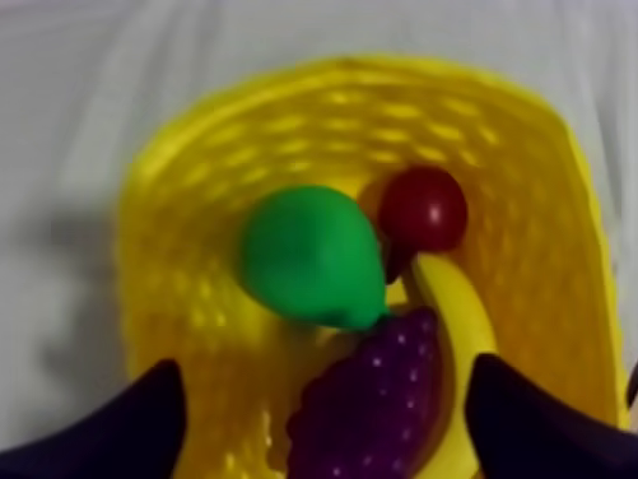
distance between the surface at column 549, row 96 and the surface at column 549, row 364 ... 20.1 cm
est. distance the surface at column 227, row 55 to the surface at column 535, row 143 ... 21.9 cm
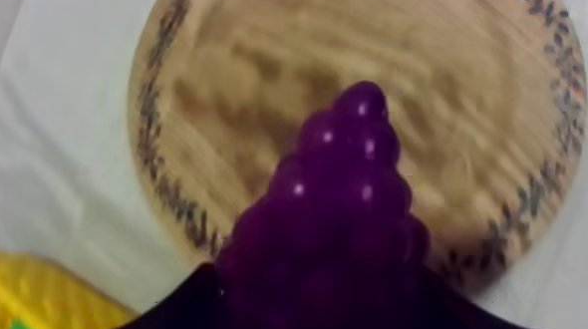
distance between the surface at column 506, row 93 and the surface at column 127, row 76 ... 30.3 cm
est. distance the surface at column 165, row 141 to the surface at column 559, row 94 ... 28.6 cm
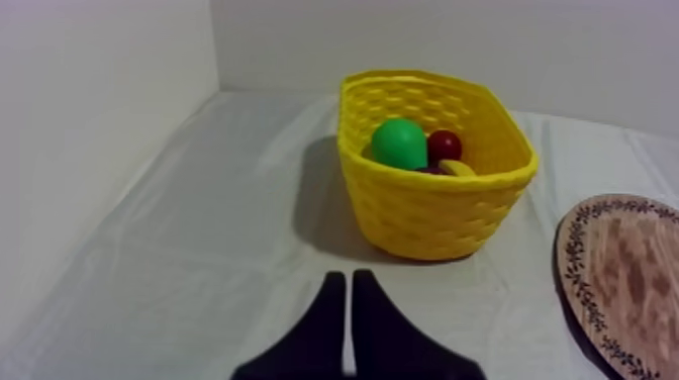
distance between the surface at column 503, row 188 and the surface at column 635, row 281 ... 20.1 cm
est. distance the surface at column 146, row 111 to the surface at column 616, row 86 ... 82.8 cm
